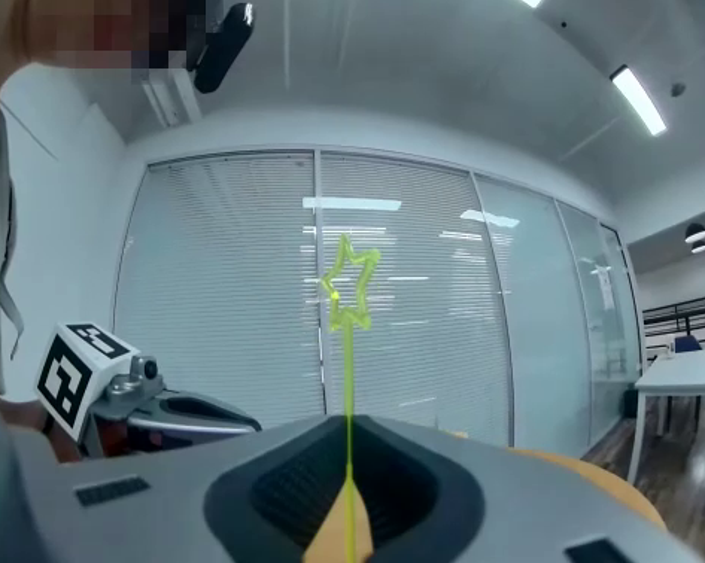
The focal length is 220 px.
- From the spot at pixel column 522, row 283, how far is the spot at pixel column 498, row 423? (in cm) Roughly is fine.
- 92 cm.
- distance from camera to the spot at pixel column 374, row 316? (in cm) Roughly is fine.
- 108 cm.
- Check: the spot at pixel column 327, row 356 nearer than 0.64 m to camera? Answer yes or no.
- No.
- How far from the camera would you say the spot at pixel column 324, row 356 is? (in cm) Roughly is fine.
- 97 cm.
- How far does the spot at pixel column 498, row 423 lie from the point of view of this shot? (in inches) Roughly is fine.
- 42 in.
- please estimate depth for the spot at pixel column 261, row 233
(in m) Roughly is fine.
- 1.08 m.
